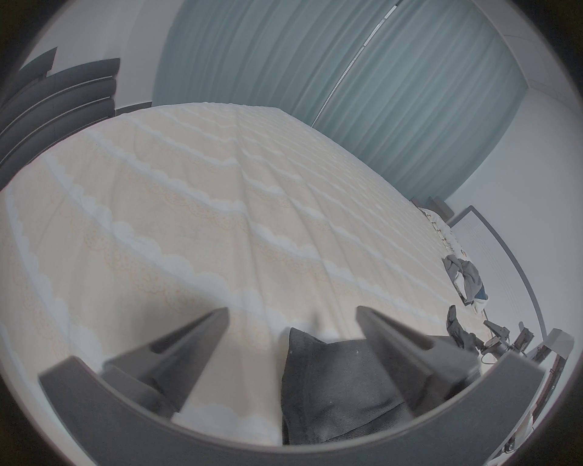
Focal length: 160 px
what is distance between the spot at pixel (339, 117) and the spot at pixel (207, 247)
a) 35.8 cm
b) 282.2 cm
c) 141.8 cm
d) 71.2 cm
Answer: c
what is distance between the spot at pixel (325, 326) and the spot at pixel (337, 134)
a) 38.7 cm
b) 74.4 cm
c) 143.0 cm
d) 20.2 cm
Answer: c
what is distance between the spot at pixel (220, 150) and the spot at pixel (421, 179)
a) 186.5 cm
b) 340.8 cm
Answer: a
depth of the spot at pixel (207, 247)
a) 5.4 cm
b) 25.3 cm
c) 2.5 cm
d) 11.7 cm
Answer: d
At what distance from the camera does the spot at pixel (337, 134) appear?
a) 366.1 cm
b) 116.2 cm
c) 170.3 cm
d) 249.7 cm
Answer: b
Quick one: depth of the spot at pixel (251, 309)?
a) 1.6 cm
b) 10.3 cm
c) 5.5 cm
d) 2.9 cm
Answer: b
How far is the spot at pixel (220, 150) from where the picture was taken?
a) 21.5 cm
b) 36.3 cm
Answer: a
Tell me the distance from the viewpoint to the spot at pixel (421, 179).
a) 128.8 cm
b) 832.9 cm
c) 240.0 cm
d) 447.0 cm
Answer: a
